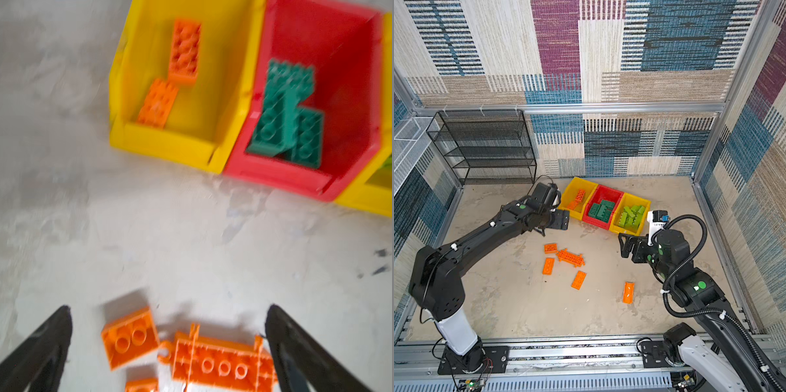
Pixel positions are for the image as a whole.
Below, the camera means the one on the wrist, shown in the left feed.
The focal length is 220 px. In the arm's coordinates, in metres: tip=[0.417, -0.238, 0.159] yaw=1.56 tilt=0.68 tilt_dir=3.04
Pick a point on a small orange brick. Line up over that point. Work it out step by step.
Small orange brick: at (130, 337)
Going straight down, the gripper lands at: (155, 270)
Offset right in the image ≈ -0.023 m
Offset up in the image ≈ -0.053 m
Image right, in the arm's axes = (cos(yaw), sin(yaw)) = (cos(1.56), sin(1.56)) = (0.011, 1.000)
Image up, in the arm's axes = (-sin(yaw), cos(yaw)) = (-1.000, 0.011)
Move = offset right × image right + offset up × image up = -0.023 × (0.011, 1.000) + (-0.053) × (-1.000, 0.011) = (0.053, -0.024) m
Goal = tip + move = (0.417, -0.238) + (0.053, -0.024) = (0.470, -0.262) m
Length of the move = √(0.053² + (-0.024)²) = 0.058 m
Lined up already (within 0.02 m)? 0.058 ≥ 0.02, so no
